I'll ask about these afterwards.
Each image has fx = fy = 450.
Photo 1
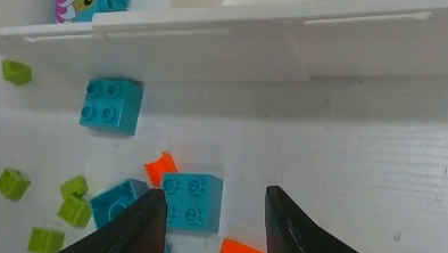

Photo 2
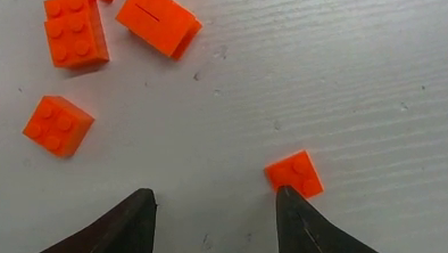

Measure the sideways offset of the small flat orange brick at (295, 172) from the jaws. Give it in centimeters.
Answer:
right: 2.8 cm
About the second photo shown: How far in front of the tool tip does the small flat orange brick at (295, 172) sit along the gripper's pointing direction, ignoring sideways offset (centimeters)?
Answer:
~1.3 cm
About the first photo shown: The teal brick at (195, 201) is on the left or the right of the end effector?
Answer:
left
